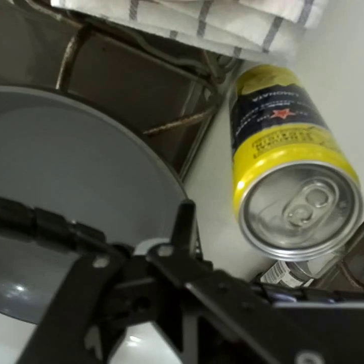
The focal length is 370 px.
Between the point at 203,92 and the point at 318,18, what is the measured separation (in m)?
0.11

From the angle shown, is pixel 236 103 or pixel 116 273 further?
pixel 236 103

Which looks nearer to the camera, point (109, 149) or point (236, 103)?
point (236, 103)

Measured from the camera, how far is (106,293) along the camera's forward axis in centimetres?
10.2

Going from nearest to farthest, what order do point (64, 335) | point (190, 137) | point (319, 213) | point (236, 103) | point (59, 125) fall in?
point (64, 335) < point (319, 213) < point (236, 103) < point (59, 125) < point (190, 137)

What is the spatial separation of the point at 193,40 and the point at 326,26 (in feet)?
0.32

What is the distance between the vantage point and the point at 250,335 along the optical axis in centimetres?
7.4

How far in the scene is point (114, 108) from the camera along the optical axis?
29.8 cm

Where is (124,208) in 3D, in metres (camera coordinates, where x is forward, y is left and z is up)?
(0.301, 0.046, -0.021)

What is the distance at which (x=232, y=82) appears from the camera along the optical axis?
272 millimetres

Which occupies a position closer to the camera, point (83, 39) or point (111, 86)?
point (83, 39)

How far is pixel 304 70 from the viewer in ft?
0.85

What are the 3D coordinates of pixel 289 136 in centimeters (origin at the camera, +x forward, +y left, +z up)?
(16.4, -4.9, 2.0)

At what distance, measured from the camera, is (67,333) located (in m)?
0.09

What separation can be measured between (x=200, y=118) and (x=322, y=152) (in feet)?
0.41

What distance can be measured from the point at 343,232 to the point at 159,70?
17.9 centimetres

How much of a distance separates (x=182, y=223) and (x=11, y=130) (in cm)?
18.9

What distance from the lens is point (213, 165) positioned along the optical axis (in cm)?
31.0

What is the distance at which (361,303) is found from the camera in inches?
3.63

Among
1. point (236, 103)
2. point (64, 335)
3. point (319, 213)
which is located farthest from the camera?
point (236, 103)

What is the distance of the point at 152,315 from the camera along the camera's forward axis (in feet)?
0.39

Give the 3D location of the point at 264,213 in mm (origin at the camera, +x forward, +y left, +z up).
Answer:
(167, -38, -15)

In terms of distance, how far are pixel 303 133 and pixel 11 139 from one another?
0.21 m
